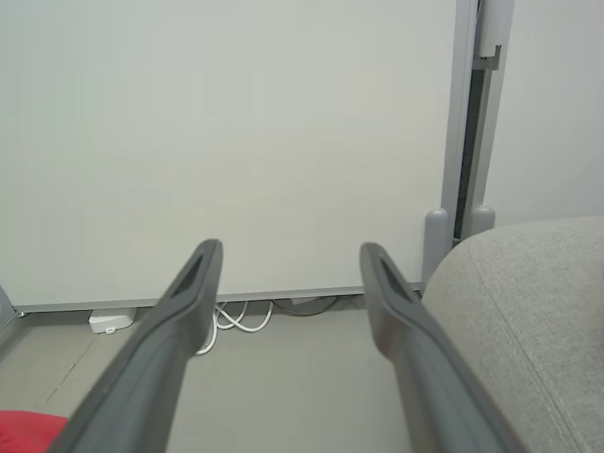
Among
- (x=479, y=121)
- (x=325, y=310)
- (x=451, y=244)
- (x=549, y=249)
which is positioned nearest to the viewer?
(x=549, y=249)

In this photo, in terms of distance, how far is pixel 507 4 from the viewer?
0.490m

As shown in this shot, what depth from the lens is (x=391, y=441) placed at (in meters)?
0.518

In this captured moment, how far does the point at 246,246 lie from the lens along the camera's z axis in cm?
68.7

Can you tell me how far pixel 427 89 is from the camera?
0.549 m

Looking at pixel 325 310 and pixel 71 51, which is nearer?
pixel 71 51

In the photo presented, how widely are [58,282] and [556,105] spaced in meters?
1.001

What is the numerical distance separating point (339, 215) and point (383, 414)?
0.342 meters

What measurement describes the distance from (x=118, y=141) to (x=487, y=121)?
61.4cm

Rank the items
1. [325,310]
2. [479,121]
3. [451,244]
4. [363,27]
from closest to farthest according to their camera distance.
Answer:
1. [363,27]
2. [479,121]
3. [451,244]
4. [325,310]

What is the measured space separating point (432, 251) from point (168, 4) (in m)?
0.605

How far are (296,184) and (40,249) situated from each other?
1.817ft

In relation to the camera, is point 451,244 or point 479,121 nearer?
point 479,121

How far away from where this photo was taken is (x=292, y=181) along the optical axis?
24.52 inches

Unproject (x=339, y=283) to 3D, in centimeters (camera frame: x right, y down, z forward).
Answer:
(7.5, 11.7, 72.5)

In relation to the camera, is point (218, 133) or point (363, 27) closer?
point (363, 27)

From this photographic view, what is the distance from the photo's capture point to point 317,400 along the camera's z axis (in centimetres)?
59.2

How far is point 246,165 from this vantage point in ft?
2.002

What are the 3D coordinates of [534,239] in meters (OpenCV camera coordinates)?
(0.219, 0.013, 0.333)

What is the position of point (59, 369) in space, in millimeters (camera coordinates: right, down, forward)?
(-506, 298, 700)

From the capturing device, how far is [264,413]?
577 millimetres

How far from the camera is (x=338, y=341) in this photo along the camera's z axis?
70.8cm

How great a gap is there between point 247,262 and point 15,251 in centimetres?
49.4
